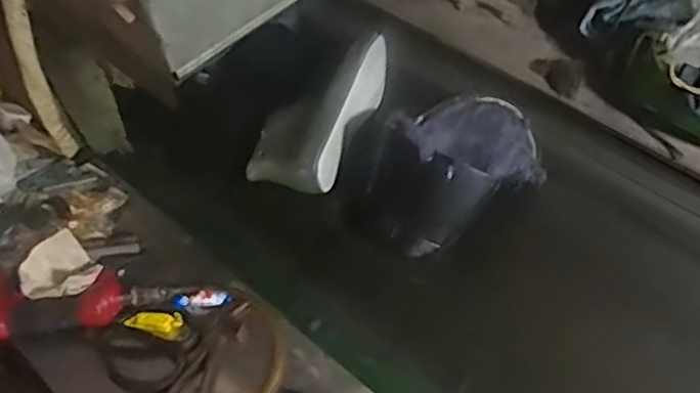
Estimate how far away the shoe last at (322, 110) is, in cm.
104.0
